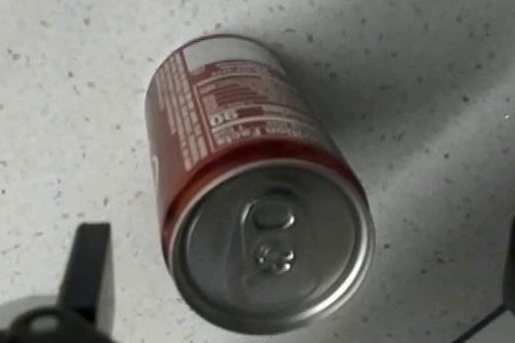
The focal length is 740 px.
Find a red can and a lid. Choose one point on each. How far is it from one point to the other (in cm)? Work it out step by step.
Red can: pixel (261, 197), depth ≈ 18.4 cm
Lid: pixel (270, 252), depth ≈ 19.0 cm
Gap in the image plane ≈ 1.5 cm
Depth gap = 19.0 - 18.4 = 0.6 cm
Distance = √(gap in the image plane² + depth gap²) = √(1.5² + 0.6²) = 1.6 cm
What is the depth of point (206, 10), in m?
0.26
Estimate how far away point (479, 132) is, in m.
0.29
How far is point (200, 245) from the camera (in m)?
0.19
